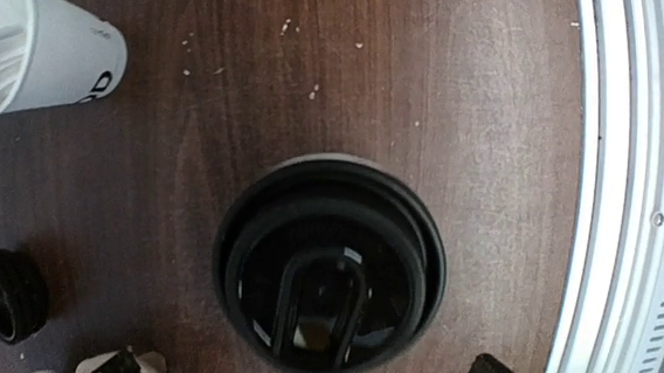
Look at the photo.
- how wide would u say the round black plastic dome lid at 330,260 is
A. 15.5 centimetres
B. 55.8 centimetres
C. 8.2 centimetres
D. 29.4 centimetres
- C
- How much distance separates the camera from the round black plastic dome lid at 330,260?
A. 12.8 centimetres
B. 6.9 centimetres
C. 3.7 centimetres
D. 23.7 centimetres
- A
